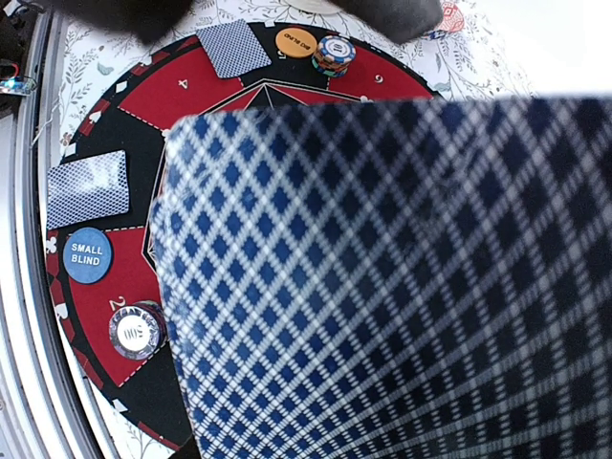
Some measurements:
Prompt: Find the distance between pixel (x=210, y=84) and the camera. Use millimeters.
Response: 300mm

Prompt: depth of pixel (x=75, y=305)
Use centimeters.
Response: 22.2cm

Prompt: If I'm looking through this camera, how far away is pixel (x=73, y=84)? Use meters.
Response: 0.268m

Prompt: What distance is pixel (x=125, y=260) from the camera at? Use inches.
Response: 9.6in

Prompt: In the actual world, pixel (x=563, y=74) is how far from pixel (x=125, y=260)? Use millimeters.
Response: 662mm

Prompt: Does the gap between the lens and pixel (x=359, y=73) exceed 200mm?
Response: yes

